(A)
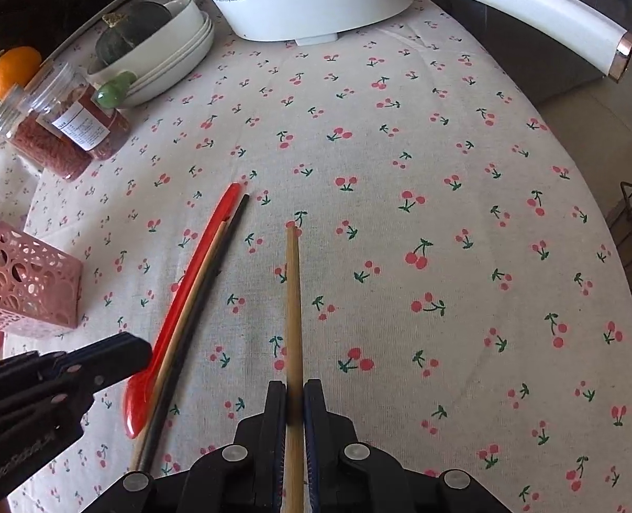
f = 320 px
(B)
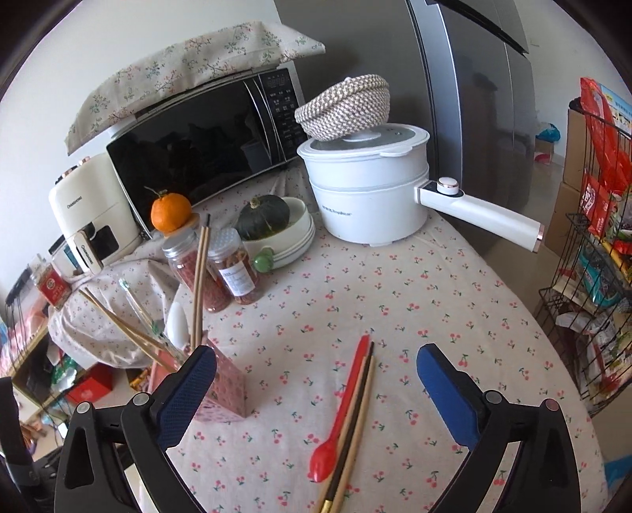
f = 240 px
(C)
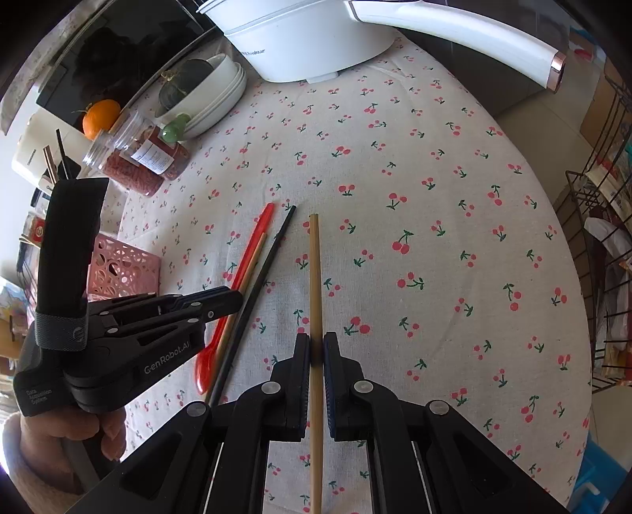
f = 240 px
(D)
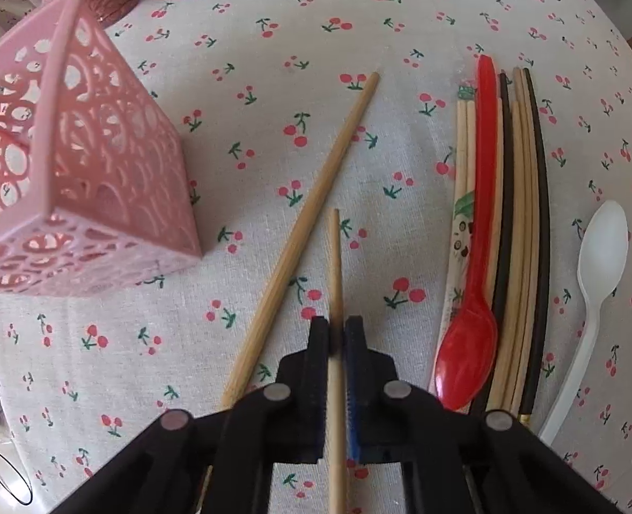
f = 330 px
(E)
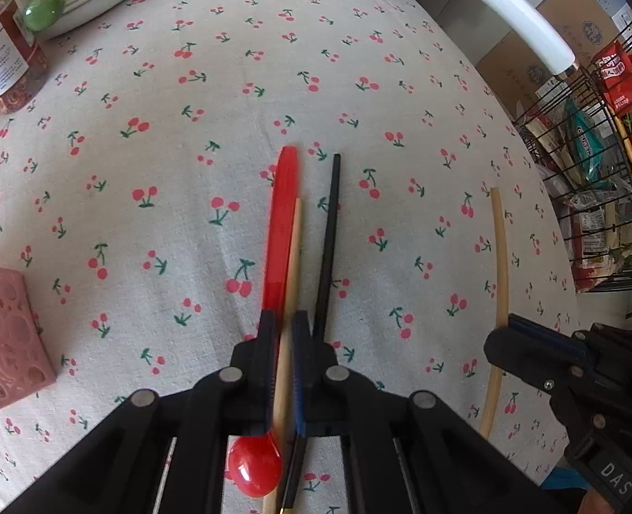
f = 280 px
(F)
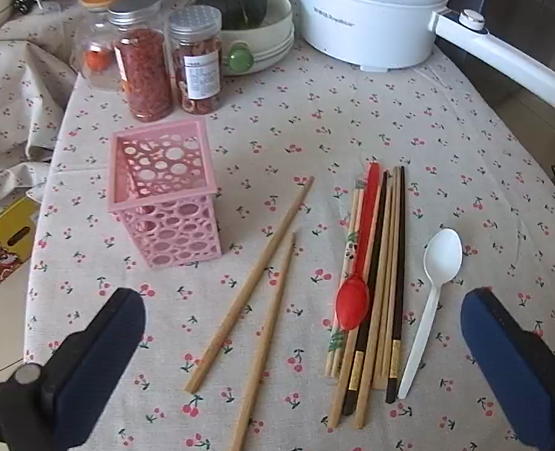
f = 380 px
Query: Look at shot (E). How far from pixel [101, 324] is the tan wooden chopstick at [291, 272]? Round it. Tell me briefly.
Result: Straight line: 10 centimeters.
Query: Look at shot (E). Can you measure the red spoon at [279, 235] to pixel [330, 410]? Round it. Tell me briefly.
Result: Best guess: 8 centimeters.
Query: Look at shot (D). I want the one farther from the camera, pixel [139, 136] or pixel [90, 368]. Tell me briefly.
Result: Farther: pixel [90, 368]
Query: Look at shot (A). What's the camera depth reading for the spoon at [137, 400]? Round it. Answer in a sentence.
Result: I'd estimate 16 centimeters.
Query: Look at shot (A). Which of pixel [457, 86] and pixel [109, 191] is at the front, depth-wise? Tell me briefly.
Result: Pixel [457, 86].
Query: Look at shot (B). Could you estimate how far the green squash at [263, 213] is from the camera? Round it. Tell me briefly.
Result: Close to 40 centimeters.
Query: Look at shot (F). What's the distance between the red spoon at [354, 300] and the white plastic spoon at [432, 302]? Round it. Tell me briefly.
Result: Estimated: 7 centimeters.
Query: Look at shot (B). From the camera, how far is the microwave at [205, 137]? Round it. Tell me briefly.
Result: About 42 centimeters.
